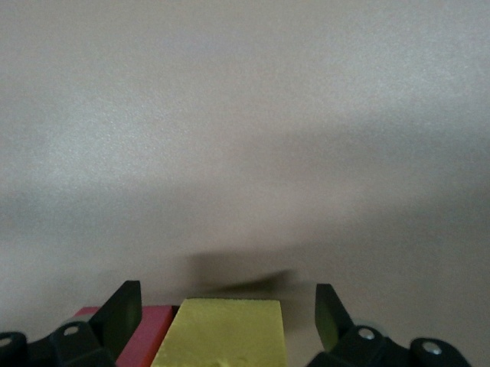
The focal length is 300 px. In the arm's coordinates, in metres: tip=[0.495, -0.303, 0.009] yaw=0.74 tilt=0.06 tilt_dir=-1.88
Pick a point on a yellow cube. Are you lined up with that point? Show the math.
Yellow cube: at (223, 332)
Spot straight below the gripper: (231, 285)
Offset right in the image: about -0.002 m
Offset up in the image: about -0.011 m
Image right, in the arm's axes = (cos(yaw), sin(yaw)) = (cos(0.74), sin(0.74)) = (0.738, 0.674)
Image up, in the arm's axes = (-sin(yaw), cos(yaw)) = (-0.674, 0.738)
Move = offset right * image right + offset up * image up = -0.002 * (0.738, 0.674) + (-0.011) * (-0.674, 0.738) = (0.006, -0.009) m
Target = tip + move = (0.495, -0.303) + (0.006, -0.009) = (0.501, -0.312) m
Distance to move = sqrt(0.006^2 + (-0.009)^2) = 0.011 m
Lined up (within 0.02 m)? 0.011 < 0.02, so yes
